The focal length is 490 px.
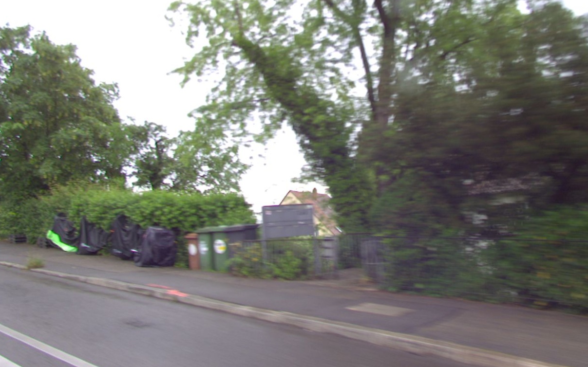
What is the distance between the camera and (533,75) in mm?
5460

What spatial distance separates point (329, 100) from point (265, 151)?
10.8 ft

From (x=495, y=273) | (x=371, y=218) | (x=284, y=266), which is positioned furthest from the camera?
(x=371, y=218)

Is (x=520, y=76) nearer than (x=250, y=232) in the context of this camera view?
Yes

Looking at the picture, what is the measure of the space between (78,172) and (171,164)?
3771mm

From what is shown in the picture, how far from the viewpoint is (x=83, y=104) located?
20.3 metres

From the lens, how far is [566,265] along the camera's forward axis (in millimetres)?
6189

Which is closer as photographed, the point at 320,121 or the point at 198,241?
the point at 198,241

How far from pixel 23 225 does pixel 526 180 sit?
17.4 metres

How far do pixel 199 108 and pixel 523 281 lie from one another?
12.4 meters

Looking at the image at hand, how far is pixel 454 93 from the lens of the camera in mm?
7146

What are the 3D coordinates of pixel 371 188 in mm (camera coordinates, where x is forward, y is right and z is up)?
(13745, 2236, -143)

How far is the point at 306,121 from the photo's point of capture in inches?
501

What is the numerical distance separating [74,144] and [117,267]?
8.00 meters

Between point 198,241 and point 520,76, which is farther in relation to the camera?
point 198,241

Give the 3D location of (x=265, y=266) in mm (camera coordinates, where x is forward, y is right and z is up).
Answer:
(9816, -564, -1624)

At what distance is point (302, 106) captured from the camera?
43.2ft

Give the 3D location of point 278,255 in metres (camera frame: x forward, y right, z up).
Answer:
(10.08, -0.31, -1.46)

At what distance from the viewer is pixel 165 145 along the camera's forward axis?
79.1 feet

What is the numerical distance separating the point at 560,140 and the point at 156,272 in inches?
344

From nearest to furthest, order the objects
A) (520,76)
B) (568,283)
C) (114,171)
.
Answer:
(520,76)
(568,283)
(114,171)

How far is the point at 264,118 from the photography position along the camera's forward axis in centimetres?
1653

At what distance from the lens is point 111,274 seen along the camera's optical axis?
10.7 meters
